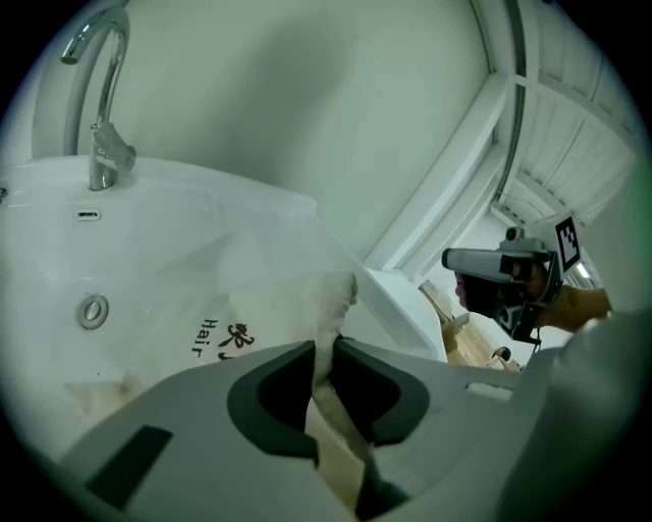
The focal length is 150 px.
> distance from camera to the spot at 331,385?
roughly 0.093 m
> How far does the spot at 429,268 lie from the point of view of this shot?
roughly 2.253 m
> what depth is the spot at 297,228 at
roughly 0.397 m
> how much deeper in the frame is the spot at 434,201 than the spot at 292,246
roughly 0.542 m
